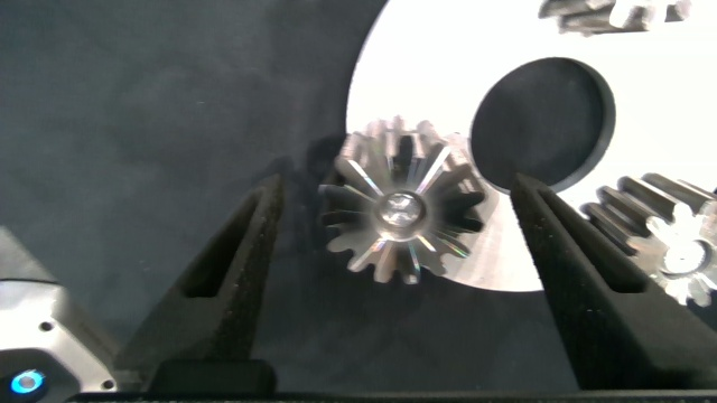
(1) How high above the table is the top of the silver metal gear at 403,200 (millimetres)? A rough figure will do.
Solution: 36 mm
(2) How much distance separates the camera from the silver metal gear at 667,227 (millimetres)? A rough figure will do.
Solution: 110 mm
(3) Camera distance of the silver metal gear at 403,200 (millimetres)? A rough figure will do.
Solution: 112 mm
